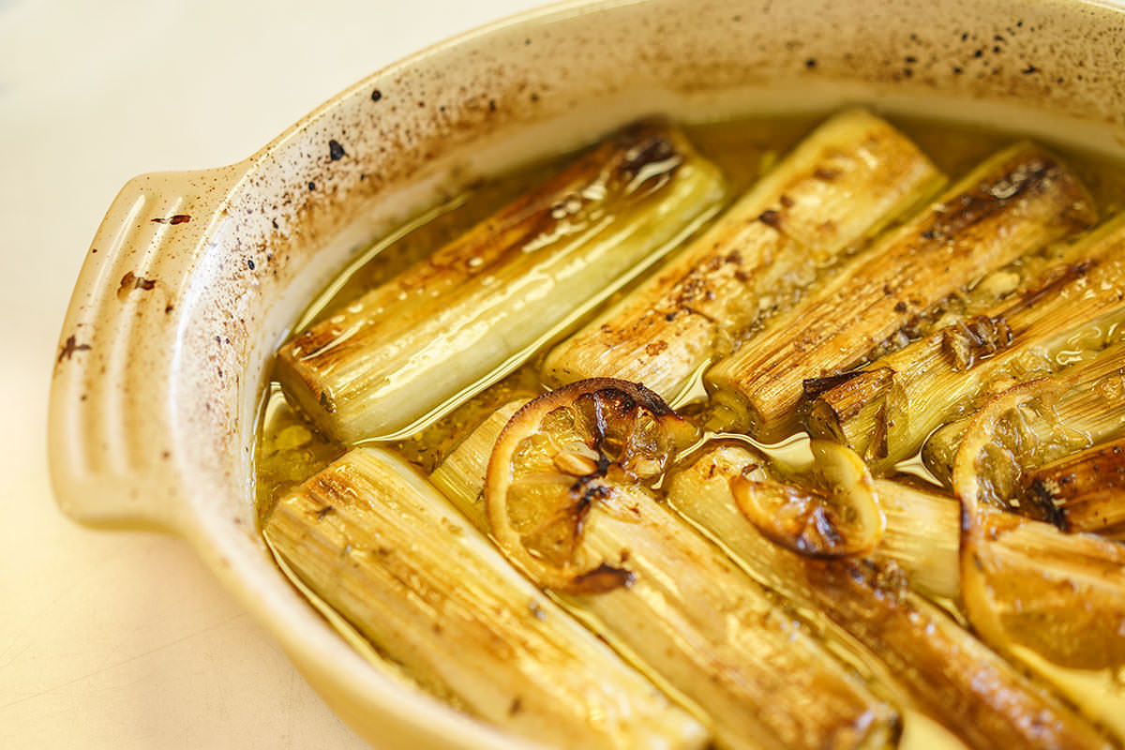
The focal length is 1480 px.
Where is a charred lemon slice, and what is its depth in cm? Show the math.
Location: (576, 474)
Edge pixels: (516, 564), (637, 384)
Apparent size = √((637 - 516)² + (564 - 384)²) = 217 px
True size ≈ 4.4 cm
Depth = focal length · true size / apparent size = 1480 · 4.4 / 217 = 30.0 cm
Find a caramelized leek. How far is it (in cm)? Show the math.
Location: (501, 287)
Edge pixels: (305, 412), (707, 162)
Apparent size = √((707 - 305)² + (412 - 162)²) = 473 px
True size ≈ 10.8 cm
Depth = focal length · true size / apparent size = 1480 · 10.8 / 473 = 33.8 cm
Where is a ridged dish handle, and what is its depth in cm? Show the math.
Location: (128, 351)
Edge pixels: (95, 523), (165, 172)
Apparent size = √((165 - 95)² + (523 - 172)²) = 358 px
True size ≈ 6.8 cm
Depth = focal length · true size / apparent size = 1480 · 6.8 / 358 = 28.1 cm
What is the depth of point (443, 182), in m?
0.359
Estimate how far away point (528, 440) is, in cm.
29.9
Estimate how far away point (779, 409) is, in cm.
31.2
